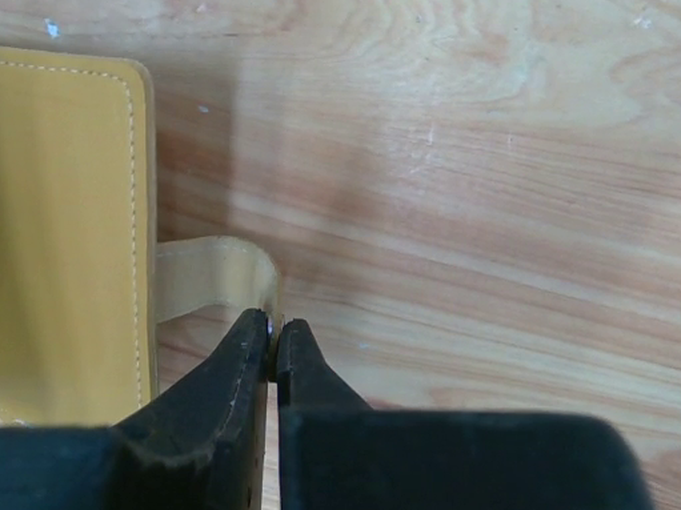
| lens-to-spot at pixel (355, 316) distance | 6.4 inches. |
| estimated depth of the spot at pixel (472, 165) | 5.9 inches. |
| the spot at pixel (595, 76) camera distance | 5.6 inches. |
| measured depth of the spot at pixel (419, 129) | 5.7 inches. |
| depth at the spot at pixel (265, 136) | 5.7 inches. |
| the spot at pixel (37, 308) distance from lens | 5.8 inches. |
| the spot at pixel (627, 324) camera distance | 6.5 inches. |
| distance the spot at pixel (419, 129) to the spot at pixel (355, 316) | 2.1 inches. |
